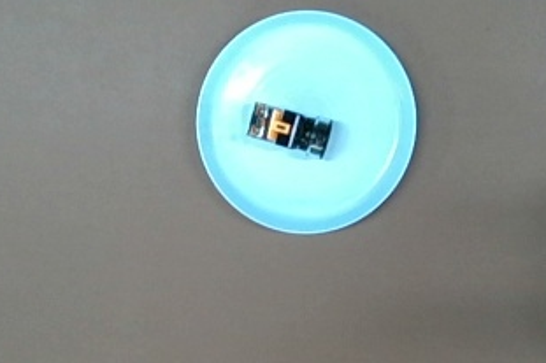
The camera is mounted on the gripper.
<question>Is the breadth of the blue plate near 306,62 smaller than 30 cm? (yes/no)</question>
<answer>Yes</answer>
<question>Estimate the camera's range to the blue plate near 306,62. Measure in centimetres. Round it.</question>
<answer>57 cm</answer>
